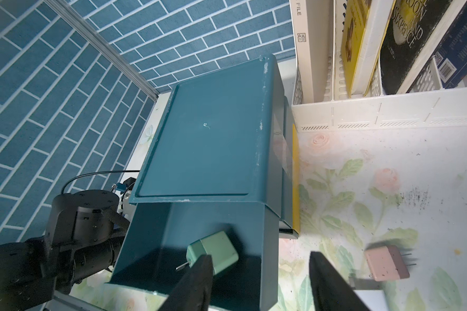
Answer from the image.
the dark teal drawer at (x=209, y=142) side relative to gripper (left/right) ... left
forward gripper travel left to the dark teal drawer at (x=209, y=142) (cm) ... 14.6
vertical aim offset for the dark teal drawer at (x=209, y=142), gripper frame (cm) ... up 0.2
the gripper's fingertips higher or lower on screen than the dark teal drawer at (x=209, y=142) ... lower
